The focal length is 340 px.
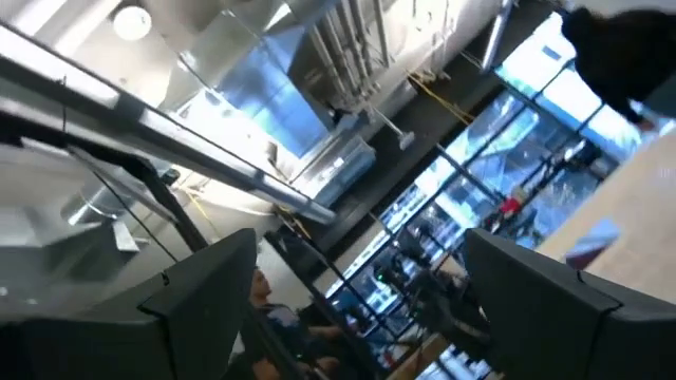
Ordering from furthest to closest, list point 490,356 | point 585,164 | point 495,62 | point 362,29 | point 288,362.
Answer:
1. point 495,62
2. point 585,164
3. point 362,29
4. point 288,362
5. point 490,356

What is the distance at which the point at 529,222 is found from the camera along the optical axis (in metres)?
3.61

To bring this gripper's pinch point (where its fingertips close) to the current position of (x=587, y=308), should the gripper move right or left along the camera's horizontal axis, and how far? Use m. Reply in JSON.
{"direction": "right", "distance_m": 0.035}

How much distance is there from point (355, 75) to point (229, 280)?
371.5 centimetres

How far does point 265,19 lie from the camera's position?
217.9cm

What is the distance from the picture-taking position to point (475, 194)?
4.24 m

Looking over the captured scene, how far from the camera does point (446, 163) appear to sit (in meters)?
4.45

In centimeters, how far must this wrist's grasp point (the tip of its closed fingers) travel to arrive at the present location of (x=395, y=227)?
436.8

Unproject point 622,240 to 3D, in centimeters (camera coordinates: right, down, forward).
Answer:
(34.3, 5.9, 40.7)

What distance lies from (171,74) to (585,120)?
4457 mm

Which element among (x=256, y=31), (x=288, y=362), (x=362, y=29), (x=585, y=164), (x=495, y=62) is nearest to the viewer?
(x=288, y=362)

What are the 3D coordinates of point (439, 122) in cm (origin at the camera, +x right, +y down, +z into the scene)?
(139.6, -91.8, 463.9)

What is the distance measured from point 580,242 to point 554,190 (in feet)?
12.91

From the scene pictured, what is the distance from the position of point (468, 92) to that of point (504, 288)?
5087 mm

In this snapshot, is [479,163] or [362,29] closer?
[362,29]

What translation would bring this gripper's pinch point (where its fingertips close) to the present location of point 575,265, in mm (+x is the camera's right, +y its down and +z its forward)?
(282, 73, 308)

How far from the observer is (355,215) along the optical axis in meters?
4.58

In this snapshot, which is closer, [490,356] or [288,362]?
[490,356]

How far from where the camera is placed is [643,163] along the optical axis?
410mm

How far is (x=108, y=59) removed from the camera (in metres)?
1.89

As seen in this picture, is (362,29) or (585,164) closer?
(362,29)

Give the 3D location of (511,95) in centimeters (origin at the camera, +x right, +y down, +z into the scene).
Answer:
(229.8, -125.1, 448.2)

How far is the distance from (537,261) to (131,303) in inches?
3.41

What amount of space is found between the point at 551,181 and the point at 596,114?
1.05 m

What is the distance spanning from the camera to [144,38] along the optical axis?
1951mm

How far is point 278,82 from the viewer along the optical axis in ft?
8.53

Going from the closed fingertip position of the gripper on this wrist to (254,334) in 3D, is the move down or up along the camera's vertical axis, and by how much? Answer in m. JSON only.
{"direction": "down", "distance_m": 0.330}
